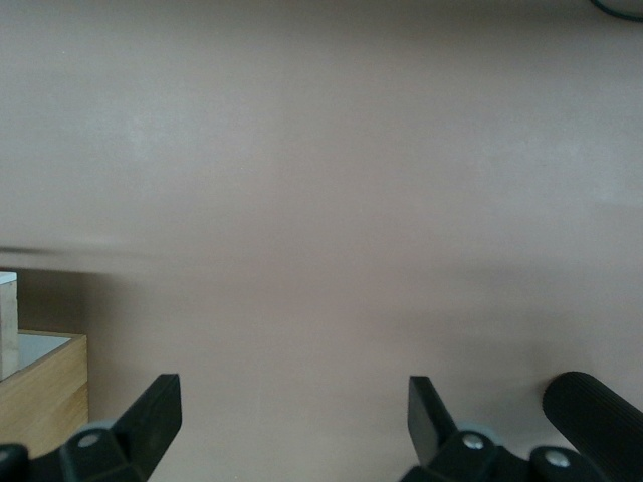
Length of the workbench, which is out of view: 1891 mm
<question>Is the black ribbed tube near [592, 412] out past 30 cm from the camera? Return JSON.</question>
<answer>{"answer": true}</answer>
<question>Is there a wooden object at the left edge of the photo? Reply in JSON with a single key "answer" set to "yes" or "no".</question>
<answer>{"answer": "yes"}</answer>
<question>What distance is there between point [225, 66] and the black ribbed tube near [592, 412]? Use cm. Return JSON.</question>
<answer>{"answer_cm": 66.1}</answer>
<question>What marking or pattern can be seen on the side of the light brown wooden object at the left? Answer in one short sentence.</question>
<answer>It has a visible wood grain.</answer>
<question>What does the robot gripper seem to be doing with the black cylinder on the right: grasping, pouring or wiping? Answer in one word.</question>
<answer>Grasping</answer>
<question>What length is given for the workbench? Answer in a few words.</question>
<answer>1891 mm</answer>
